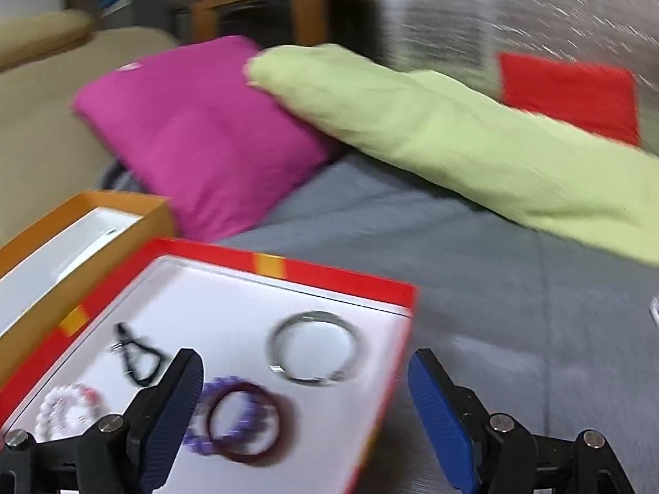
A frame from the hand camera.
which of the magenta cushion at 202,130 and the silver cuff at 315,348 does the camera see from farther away The magenta cushion.
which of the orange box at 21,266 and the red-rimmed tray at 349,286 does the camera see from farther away The orange box.
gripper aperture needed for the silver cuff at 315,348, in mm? Approximately 64mm.
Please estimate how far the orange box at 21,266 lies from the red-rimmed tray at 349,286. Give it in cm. Approximately 37.6cm.
